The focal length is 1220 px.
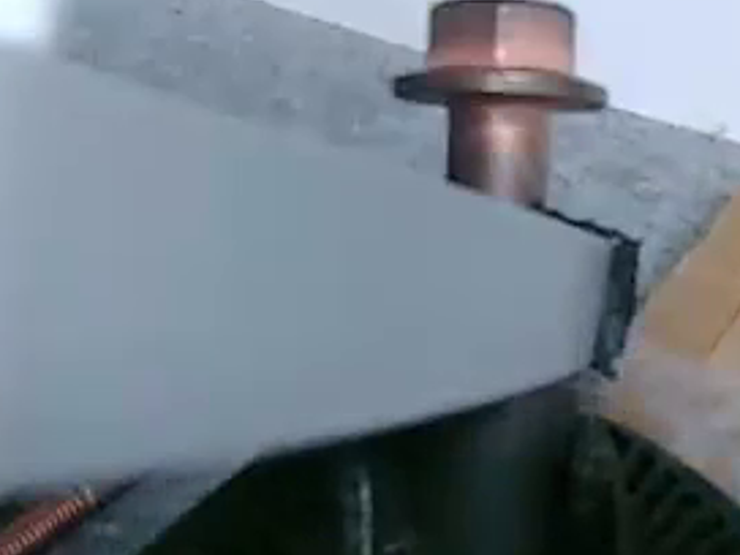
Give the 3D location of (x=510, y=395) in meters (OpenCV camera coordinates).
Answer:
(0.013, 0.011, 0.112)

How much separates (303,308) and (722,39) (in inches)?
15.99

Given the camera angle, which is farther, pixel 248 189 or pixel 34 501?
pixel 34 501

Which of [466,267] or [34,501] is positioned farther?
[34,501]

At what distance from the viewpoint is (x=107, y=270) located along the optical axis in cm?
7.4

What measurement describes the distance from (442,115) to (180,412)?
408 millimetres

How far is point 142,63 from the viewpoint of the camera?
0.512 m

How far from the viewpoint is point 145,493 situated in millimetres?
291

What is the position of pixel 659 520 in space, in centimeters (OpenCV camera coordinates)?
(2.5, 2.1, 10.5)

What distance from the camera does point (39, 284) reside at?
7.1 cm

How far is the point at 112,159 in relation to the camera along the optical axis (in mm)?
74

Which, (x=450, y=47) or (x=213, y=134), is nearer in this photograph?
(x=213, y=134)

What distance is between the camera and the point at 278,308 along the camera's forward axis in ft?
0.276

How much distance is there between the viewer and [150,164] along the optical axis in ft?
0.248

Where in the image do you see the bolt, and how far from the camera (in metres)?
(501, 63), 0.117 metres

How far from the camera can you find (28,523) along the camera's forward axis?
11.05 inches

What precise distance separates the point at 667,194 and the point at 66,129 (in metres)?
0.376

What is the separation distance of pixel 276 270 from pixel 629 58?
424 millimetres
